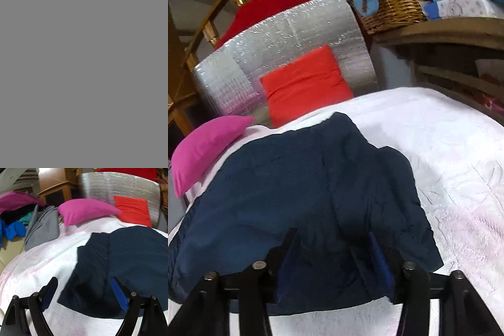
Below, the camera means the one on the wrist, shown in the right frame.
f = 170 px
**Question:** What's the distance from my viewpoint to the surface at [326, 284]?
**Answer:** 12.4 cm.

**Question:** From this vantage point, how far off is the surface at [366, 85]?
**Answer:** Depth: 87.5 cm.

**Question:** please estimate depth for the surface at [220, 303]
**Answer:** Looks like 4.4 cm.

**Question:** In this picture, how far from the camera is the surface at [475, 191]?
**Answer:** It's about 16.8 cm away.

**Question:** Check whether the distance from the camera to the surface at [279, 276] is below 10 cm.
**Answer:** yep

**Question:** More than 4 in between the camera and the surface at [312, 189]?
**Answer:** yep

